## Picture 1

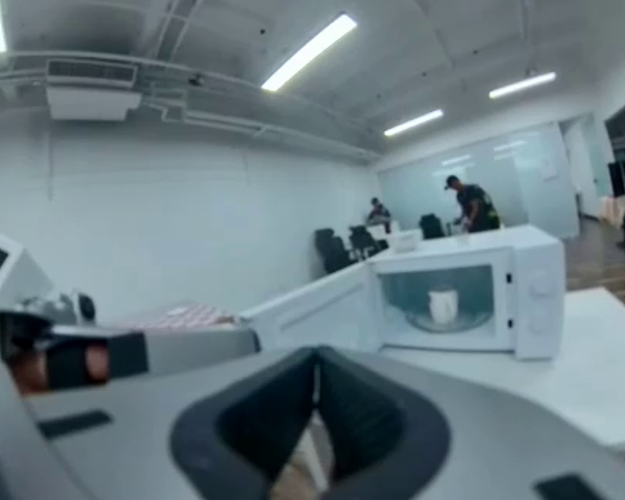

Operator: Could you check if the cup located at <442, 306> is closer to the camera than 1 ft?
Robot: No
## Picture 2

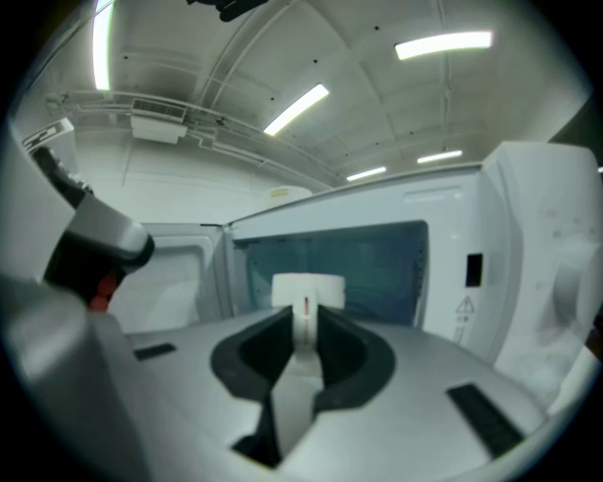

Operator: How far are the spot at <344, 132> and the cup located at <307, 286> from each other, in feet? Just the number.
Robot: 14.5
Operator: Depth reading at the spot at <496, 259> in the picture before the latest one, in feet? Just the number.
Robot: 1.3
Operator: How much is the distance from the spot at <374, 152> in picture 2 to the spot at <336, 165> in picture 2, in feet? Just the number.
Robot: 4.8
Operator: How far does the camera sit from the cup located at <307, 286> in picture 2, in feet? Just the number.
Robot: 0.4
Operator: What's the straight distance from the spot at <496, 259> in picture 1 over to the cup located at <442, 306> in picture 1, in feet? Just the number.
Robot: 0.6
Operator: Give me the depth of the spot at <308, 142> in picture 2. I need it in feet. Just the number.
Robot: 12.2
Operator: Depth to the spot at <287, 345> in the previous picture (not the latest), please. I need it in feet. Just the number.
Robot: 1.3
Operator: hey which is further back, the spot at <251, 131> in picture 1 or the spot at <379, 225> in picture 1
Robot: spot at <379, 225> in picture 1
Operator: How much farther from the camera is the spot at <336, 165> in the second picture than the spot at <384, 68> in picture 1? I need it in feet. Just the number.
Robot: 5.2
